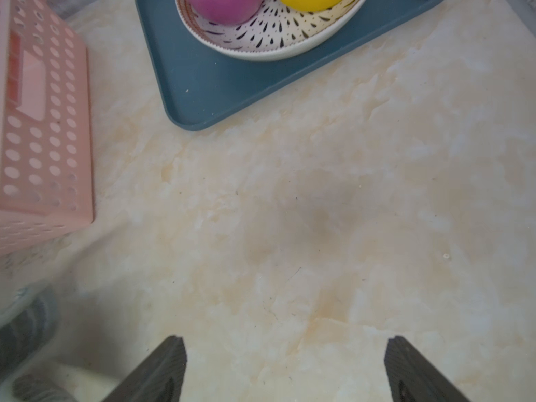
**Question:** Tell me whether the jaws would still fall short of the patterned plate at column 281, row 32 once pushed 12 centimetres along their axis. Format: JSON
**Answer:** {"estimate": true}

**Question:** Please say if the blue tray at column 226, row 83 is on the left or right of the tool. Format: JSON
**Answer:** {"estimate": "left"}

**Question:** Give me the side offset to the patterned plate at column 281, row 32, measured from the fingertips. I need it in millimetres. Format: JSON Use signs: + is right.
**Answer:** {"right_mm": -14}

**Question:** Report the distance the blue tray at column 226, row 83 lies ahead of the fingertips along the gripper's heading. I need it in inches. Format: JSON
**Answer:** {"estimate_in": 7.9}

